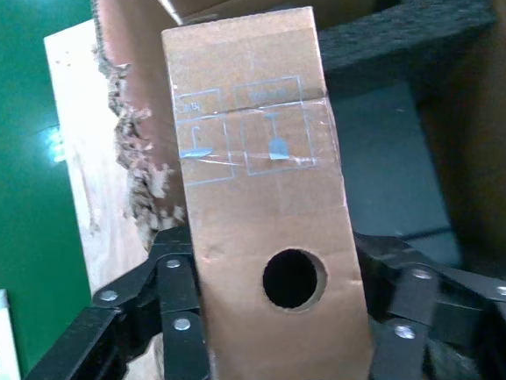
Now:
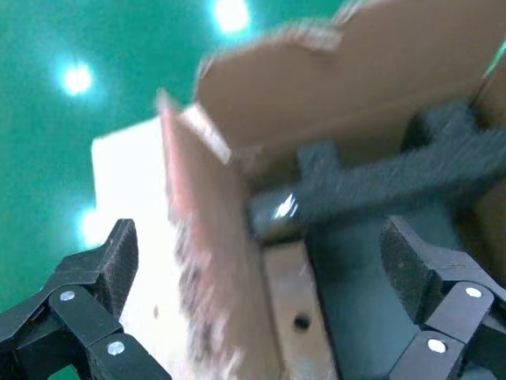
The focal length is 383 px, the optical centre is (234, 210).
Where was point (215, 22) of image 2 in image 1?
out of view
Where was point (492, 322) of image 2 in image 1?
on the gripper
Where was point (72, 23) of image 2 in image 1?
out of view
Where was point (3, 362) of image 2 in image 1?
on the gripper
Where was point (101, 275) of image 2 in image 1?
on the gripper
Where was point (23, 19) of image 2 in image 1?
out of view
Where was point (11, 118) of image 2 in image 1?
out of view
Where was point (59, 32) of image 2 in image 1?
out of view
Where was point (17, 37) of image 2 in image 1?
out of view
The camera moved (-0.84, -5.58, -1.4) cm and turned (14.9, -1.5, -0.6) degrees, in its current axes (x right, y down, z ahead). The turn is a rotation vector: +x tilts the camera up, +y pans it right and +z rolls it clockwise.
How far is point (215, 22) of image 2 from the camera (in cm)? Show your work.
Match in image 1: out of view, so can't triangulate
Estimated depth ≈ 50.7 cm
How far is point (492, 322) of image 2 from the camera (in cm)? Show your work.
Match in image 1: it moves with the camera, so can't triangulate
Estimated depth ≈ 9.9 cm
